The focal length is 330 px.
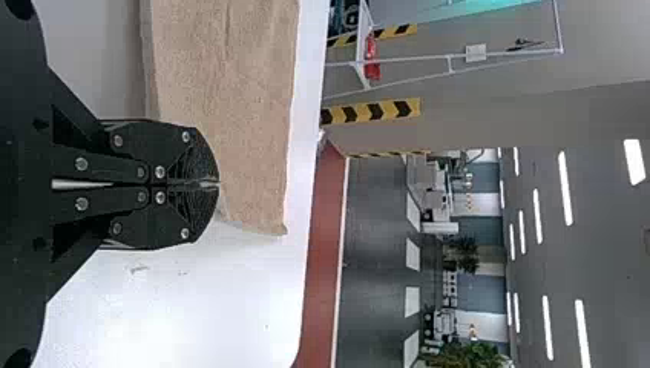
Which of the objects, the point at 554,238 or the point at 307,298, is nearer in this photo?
the point at 307,298

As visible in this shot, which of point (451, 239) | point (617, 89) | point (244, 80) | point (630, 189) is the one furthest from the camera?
point (451, 239)

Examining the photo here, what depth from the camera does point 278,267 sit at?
1.592ft

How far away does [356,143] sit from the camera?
2.808 metres

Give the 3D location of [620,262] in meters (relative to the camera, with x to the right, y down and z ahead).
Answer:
(3.328, 0.923, 3.786)

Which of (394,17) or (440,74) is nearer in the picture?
(440,74)

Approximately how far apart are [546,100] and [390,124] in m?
0.980

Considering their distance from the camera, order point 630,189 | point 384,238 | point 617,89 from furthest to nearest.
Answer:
1. point 384,238
2. point 630,189
3. point 617,89

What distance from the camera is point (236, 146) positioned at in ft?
1.315

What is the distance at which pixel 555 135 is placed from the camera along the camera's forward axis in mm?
2399

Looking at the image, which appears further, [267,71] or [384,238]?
[384,238]

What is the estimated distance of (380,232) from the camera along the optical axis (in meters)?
4.609

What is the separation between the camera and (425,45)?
2323 millimetres

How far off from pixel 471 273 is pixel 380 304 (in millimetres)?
9542

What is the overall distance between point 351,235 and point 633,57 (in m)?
2.525

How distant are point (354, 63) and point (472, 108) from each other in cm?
81.4

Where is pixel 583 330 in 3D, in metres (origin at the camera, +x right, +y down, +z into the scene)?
(3.784, 2.210, 4.928)

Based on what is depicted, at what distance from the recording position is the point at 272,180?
47.0cm

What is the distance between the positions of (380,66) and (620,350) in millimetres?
4355

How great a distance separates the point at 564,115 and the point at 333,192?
179.1 cm

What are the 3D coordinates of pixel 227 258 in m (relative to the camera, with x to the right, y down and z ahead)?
(-0.119, 0.088, 0.386)

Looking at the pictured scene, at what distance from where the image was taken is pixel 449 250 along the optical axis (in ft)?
42.724

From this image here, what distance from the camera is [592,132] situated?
2.318m
